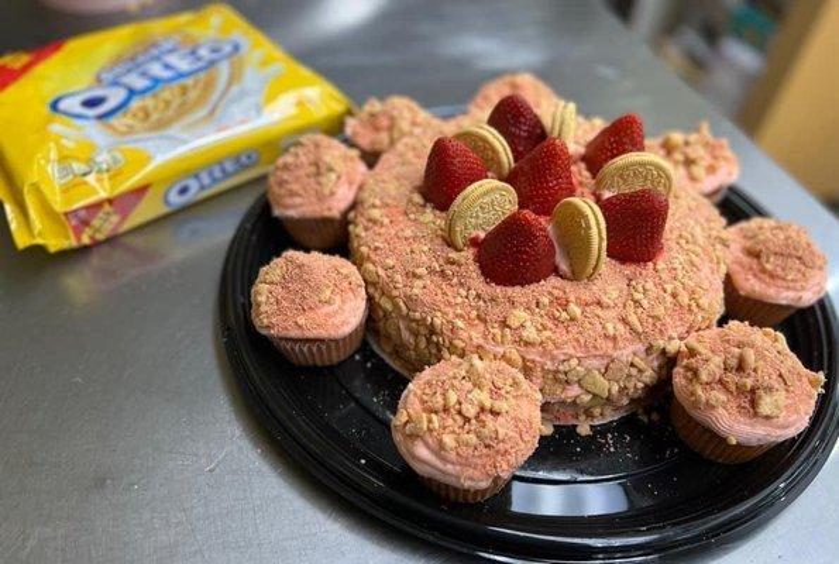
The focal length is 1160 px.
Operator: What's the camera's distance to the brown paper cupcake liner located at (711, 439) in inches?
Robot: 23 inches
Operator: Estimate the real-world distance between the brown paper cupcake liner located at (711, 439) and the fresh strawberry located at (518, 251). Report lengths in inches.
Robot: 5 inches
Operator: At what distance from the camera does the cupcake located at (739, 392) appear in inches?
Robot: 22 inches
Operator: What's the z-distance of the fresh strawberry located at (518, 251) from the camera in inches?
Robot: 23 inches
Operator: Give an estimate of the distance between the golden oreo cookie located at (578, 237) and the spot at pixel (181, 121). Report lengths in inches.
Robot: 11 inches
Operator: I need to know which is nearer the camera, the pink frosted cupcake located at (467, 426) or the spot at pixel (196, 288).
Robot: the pink frosted cupcake located at (467, 426)
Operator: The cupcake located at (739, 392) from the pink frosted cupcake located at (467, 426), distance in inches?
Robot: 5 inches
